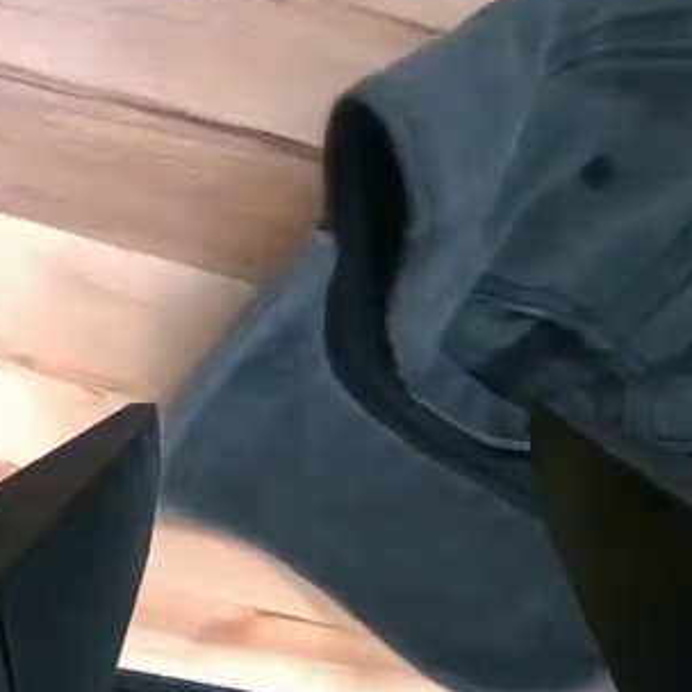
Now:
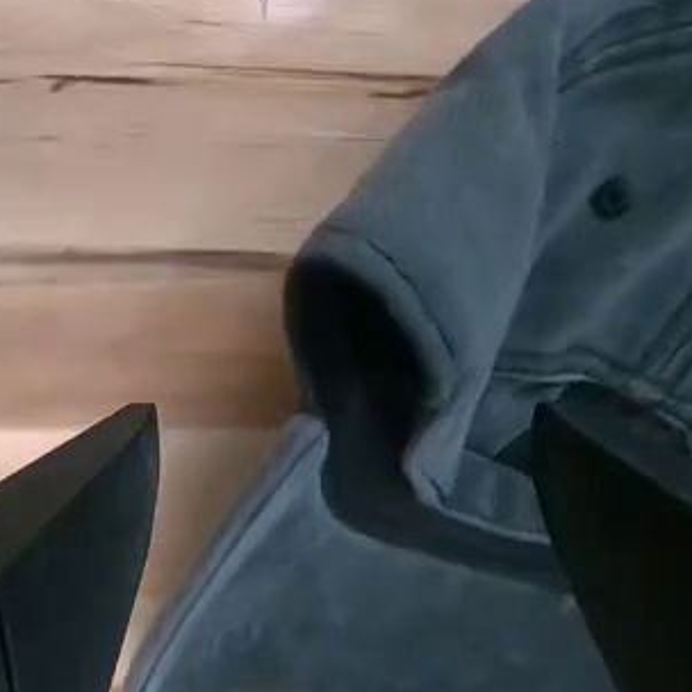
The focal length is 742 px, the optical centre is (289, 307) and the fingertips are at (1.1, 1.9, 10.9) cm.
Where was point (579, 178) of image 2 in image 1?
[572, 147]
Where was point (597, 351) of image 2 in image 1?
[567, 297]
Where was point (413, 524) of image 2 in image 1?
[386, 398]
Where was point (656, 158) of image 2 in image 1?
[640, 144]
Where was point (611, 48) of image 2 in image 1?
[612, 42]
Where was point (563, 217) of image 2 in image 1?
[555, 177]
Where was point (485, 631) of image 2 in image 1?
[429, 518]
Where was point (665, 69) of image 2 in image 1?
[655, 69]
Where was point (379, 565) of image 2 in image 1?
[353, 427]
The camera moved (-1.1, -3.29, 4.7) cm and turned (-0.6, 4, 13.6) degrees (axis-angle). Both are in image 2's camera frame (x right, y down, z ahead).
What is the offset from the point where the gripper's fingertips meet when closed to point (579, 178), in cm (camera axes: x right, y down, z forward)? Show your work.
In image 1: (572, 147)
Lens distortion: small
Corrected for the turn = (572, 147) rotated by (0.6, -4, -13.6) degrees = (470, 88)
Parallax in x = 470 - 579 = -109 px
Pixels from centre = 470 - 289 = 181 px
Depth = (focal length * move right - pixels from centre * move ahead) / parallax = (742 * (-1.1) - 181 * 4.7) / (-109) = (-816.2 - 850.7) / (-109) = -1666.9 / (-109) = 15.3 cm
Right of the camera = (x - centre x) * depth / focal length = (579 - 289) * 15.3 / 742 = 6.0 cm
Down from the camera = (y - centre y) * depth / focal length = (178 - 307) * 15.3 / 742 = -2.7 cm
Offset = (right, down, depth) - fingertips = (6.0, -2.7, 15.3) - (1.1, 1.9, 10.9) = (4.9, -4.6, 4.4) cm
Is that point where the fingertips would close? no
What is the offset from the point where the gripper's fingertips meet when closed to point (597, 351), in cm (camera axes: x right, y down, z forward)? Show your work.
In image 1: (567, 297)
Lens distortion: small
Corrected for the turn = (567, 297) rotated by (0.6, -4, -13.6) degrees = (499, 232)
Parallax in y = 232 - 351 = -119 px
Pixels from centre = 232 - 307 = -75 px
Depth = (focal length * move down - pixels from centre * move ahead) / parallax = (742 * (-3.29) - (-75) * 4.7) / (-119) = (-2441.18 - (-352.5)) / (-119) = -2088.68 / (-119) = 17.6 cm
Right of the camera = (x - centre x) * depth / focal length = (597 - 289) * 17.6 / 742 = 7.3 cm
Down from the camera = (y - centre y) * depth / focal length = (351 - 307) * 17.6 / 742 = 1.0 cm
Offset = (right, down, depth) - fingertips = (7.3, 1.0, 17.6) - (1.1, 1.9, 10.9) = (6.2, -0.9, 6.7) cm
Is that point where the fingertips would close? no
